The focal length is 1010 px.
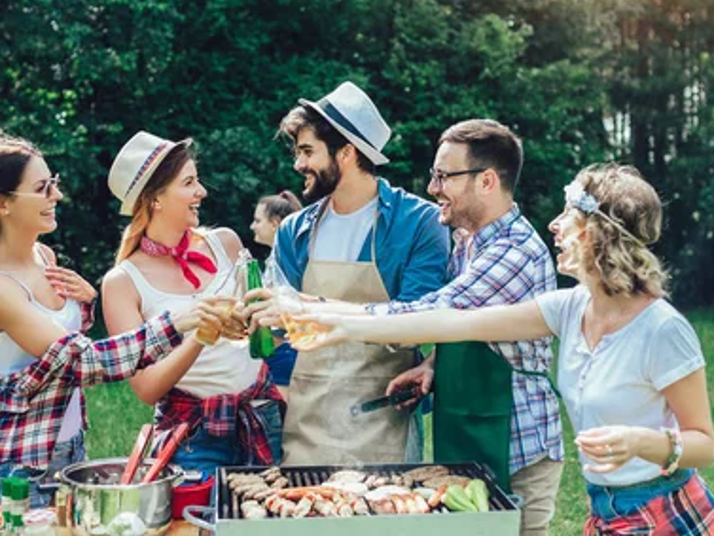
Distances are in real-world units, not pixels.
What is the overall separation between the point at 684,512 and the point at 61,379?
1889 millimetres

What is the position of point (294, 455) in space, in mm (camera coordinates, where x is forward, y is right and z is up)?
(3524, -219, -657)

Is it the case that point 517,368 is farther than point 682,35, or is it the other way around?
point 682,35

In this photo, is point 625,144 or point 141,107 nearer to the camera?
point 141,107

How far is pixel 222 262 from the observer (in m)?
3.64

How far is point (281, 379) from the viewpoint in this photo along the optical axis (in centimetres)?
382

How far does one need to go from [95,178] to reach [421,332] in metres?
11.6

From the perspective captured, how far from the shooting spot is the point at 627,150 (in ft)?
71.2

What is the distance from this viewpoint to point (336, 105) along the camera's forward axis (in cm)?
358

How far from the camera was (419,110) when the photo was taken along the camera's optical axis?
15.4m

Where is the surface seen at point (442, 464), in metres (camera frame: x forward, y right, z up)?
(3.11, 0.26, -0.61)

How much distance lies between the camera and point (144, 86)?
14.1 metres

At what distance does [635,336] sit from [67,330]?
178 cm

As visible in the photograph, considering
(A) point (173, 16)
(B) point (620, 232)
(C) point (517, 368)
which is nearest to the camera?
(B) point (620, 232)

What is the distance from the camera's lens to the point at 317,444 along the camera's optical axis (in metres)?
3.49

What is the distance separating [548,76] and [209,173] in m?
6.11

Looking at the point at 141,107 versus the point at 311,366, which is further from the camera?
the point at 141,107

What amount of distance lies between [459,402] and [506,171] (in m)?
0.79

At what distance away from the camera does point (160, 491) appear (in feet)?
8.95

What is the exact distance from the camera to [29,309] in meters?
3.12

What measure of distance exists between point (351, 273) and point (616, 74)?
63.1 feet

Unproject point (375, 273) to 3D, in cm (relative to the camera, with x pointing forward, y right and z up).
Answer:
(355, 7, -2)

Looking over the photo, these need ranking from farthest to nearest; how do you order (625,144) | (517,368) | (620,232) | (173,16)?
(625,144) > (173,16) > (517,368) > (620,232)
